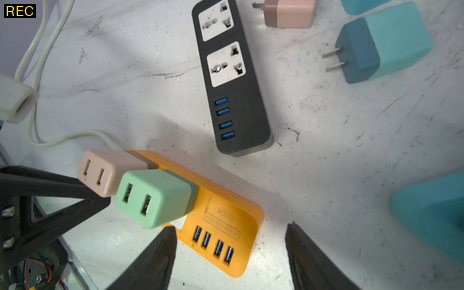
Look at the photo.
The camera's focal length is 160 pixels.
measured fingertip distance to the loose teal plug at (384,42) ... 16.4 centimeters.
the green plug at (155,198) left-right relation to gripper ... Left.
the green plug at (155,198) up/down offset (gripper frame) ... Up 0.9 centimeters.
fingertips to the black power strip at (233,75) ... 12.0 centimeters.
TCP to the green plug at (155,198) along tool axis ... 1.7 centimeters.
